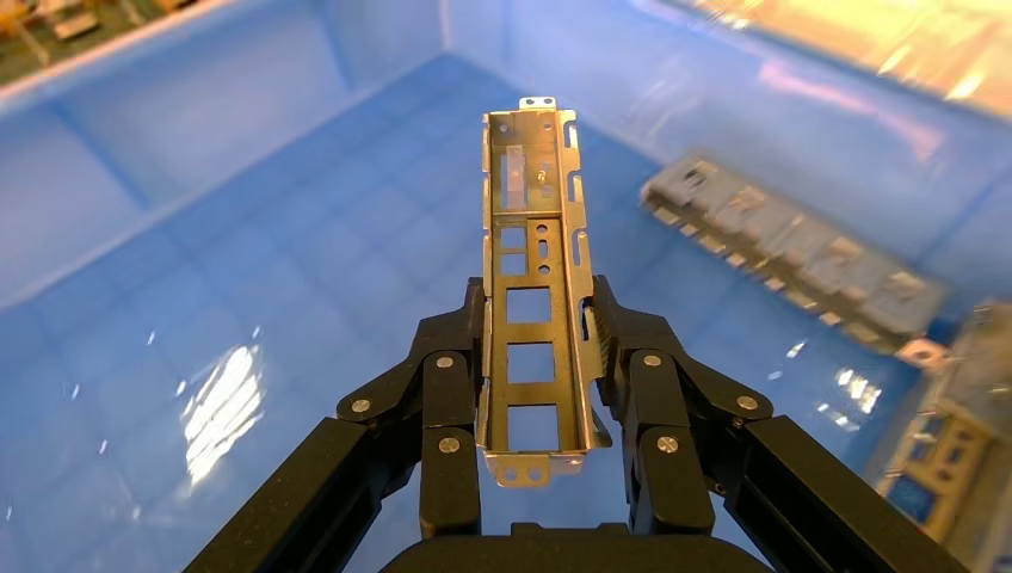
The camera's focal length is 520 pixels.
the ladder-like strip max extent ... 11 cm
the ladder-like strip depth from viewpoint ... 20 cm
